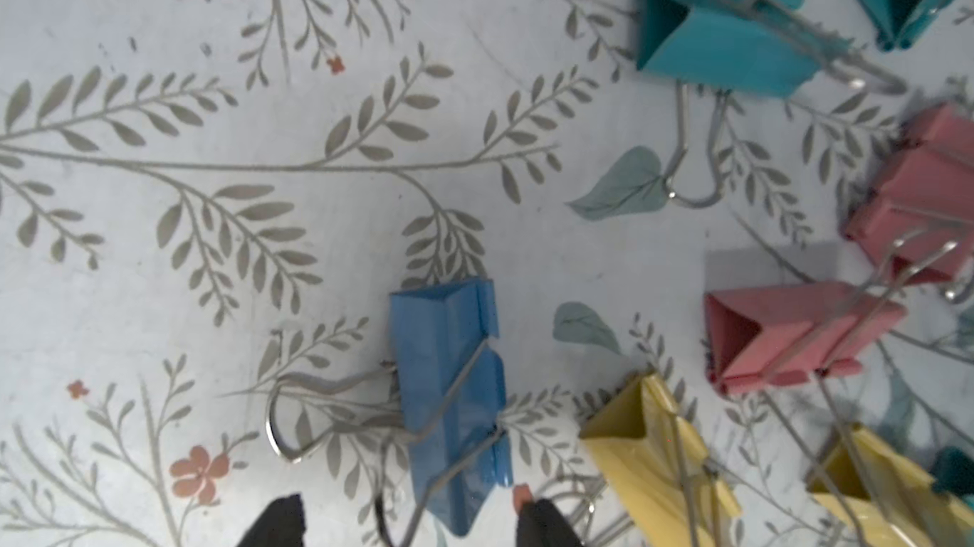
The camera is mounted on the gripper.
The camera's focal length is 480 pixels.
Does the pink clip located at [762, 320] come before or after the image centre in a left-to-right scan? after
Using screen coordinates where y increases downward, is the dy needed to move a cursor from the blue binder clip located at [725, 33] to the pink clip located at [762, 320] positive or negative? positive
